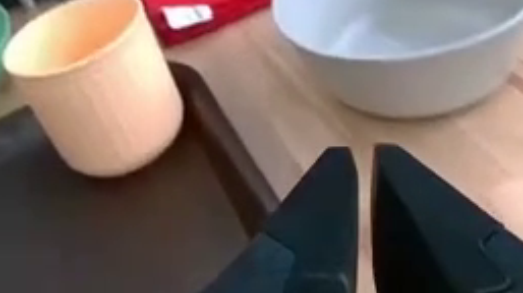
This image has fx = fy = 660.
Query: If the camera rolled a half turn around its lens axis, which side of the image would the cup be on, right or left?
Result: right
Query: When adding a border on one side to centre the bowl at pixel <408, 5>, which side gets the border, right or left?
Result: right
